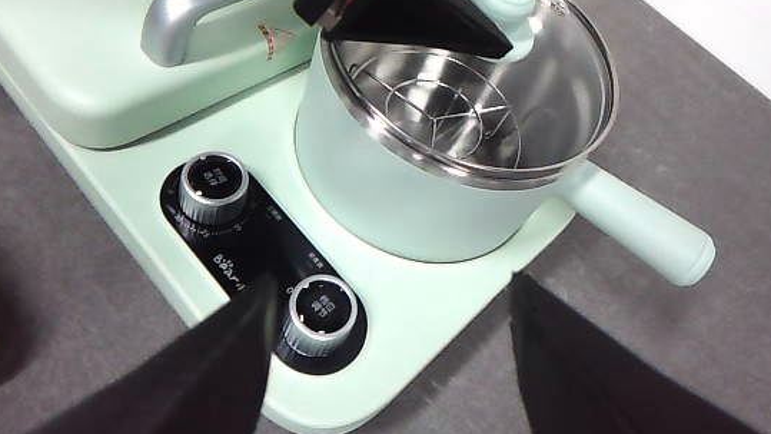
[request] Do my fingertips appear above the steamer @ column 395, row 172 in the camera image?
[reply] No.
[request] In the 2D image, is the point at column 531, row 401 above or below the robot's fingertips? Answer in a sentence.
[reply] The point at column 531, row 401 appears below the robot's fingertips in the 2D image.
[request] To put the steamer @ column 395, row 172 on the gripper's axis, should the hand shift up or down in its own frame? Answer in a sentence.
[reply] It's down.
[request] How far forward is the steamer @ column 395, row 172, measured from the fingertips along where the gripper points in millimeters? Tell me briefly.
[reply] Estimated 170mm.
